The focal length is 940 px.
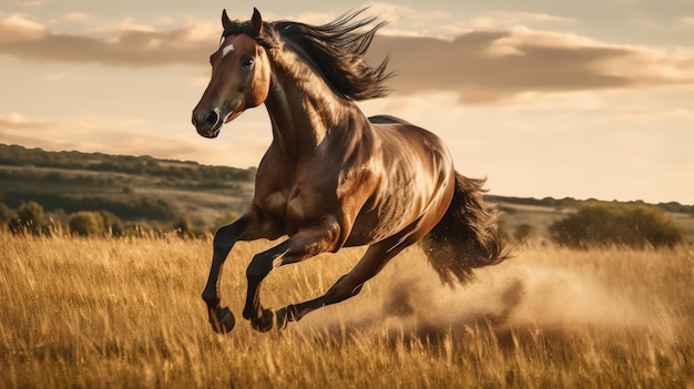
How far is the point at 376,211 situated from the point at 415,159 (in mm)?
822

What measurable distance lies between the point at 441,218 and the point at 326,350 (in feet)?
10.1

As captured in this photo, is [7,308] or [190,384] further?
[7,308]

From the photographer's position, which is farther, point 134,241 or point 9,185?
point 9,185

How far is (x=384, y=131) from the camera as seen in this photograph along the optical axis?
830cm

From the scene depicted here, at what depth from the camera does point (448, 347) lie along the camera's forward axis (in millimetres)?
6660

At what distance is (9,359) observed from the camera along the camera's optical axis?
6.67 m

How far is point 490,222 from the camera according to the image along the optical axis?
1042 centimetres

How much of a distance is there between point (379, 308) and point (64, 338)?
3618mm

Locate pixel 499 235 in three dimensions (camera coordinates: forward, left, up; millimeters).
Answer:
(10742, -1738, -468)

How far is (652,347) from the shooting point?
7328 mm

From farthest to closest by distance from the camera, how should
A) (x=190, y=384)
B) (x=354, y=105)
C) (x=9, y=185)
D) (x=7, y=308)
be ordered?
1. (x=9, y=185)
2. (x=7, y=308)
3. (x=354, y=105)
4. (x=190, y=384)

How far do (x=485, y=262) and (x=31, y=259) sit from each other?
6041 millimetres

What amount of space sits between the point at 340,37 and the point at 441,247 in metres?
3.27

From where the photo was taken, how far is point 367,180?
7.47m

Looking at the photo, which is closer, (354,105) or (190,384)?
(190,384)

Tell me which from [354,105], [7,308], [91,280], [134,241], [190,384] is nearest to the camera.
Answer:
[190,384]

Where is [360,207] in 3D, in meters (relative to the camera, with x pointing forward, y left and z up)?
(7.50, -0.11, -0.11)

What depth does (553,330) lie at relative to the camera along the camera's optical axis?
9.52m

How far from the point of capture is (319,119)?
7.18 meters

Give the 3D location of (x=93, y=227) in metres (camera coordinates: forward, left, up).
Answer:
(36.41, 9.79, -1.29)

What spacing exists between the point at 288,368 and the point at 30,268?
19.7ft

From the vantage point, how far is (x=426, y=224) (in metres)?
9.17
